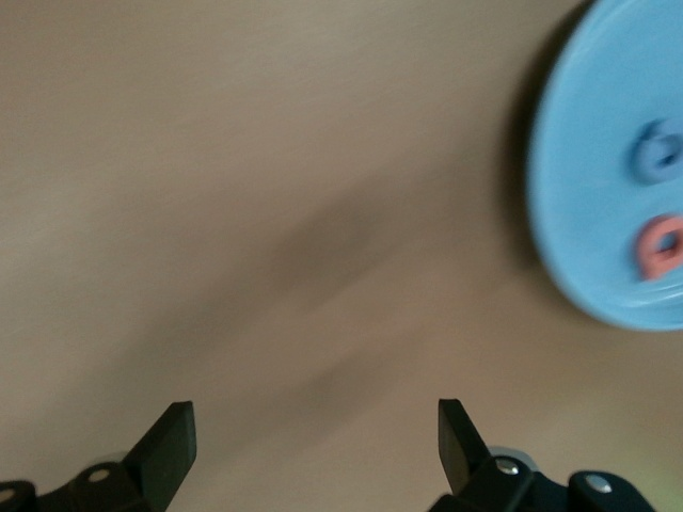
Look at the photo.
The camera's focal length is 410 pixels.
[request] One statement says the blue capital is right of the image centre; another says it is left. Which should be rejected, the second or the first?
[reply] The second.
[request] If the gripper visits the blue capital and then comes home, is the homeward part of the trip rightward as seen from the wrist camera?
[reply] No.
